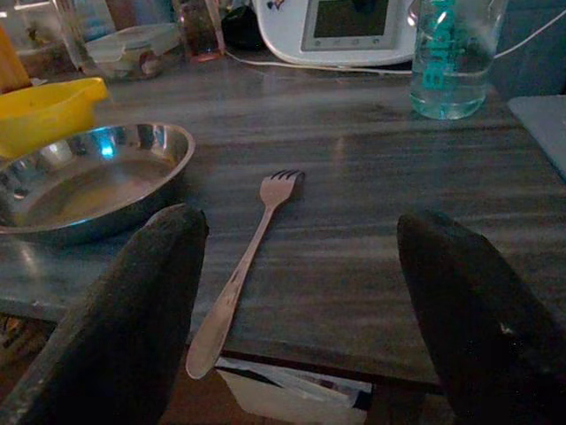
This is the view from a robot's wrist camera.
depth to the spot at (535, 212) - 21 cm
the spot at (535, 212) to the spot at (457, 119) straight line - 14 cm
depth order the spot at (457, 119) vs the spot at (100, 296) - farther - the spot at (457, 119)
